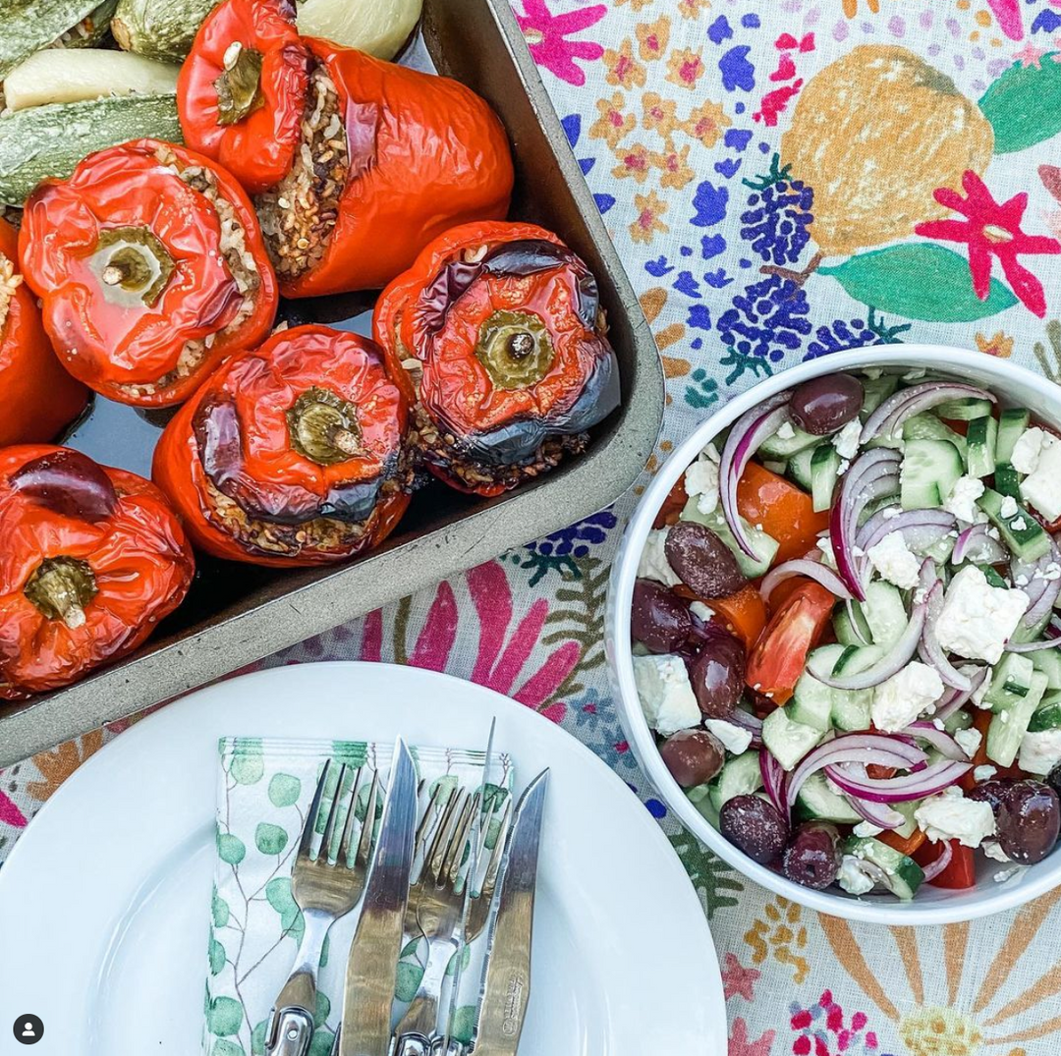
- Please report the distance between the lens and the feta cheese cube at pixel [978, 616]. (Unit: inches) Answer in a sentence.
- Looking through the camera, the feta cheese cube at pixel [978, 616] is about 21.0 inches away.
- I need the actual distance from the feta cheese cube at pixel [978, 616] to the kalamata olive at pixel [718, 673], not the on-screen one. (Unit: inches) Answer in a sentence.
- The direct distance between the feta cheese cube at pixel [978, 616] and the kalamata olive at pixel [718, 673] works out to 3.2 inches.
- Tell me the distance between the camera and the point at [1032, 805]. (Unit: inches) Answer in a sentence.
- Seen from the camera, the point at [1032, 805] lies at a depth of 21.2 inches.
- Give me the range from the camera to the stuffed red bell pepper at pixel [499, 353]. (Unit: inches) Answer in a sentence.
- From the viewpoint of this photo, the stuffed red bell pepper at pixel [499, 353] is 20.2 inches away.
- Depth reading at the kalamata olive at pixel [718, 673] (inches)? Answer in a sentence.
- Relative to the camera, the kalamata olive at pixel [718, 673] sits at a depth of 21.2 inches.
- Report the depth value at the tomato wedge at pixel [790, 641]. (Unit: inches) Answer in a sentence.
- From where the picture was taken, the tomato wedge at pixel [790, 641] is about 21.4 inches away.
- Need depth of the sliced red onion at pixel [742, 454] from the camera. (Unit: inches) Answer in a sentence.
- The distance between the lens and the sliced red onion at pixel [742, 454] is 21.3 inches.
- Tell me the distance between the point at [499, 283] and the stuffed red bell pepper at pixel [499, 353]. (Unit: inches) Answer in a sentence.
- The point at [499, 283] and the stuffed red bell pepper at pixel [499, 353] are 0.8 inches apart.
